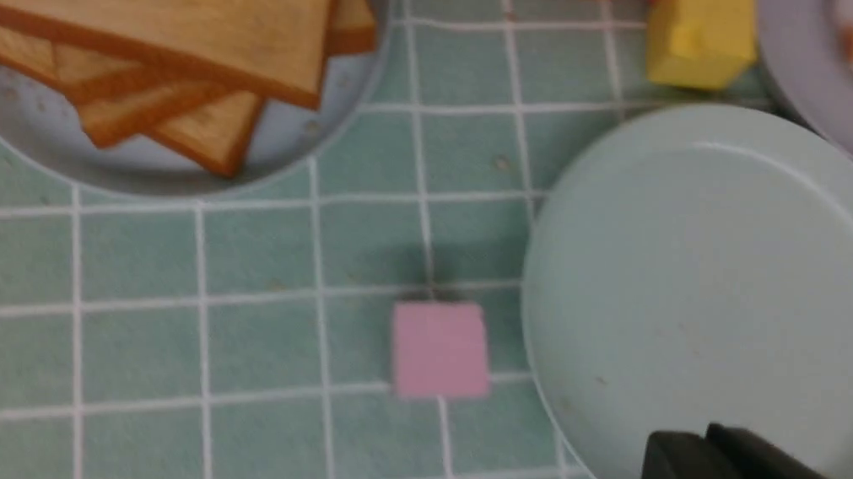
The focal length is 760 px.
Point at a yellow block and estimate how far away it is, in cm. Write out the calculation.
Location: (700, 25)
Edges: (647, 37), (755, 37)
Size in the image = 755 - 647 = 108 px
Actual size ≈ 4.5 cm
Depth = focal length · actual size / size in the image = 760 · 4.5 / 108 = 31.7 cm
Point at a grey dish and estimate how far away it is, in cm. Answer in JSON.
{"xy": [29, 116], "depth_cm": 30.5}
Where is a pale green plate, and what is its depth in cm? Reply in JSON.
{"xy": [730, 298], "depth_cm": 33.9}
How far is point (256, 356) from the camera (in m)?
0.307
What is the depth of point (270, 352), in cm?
30.8
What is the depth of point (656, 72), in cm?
34.7
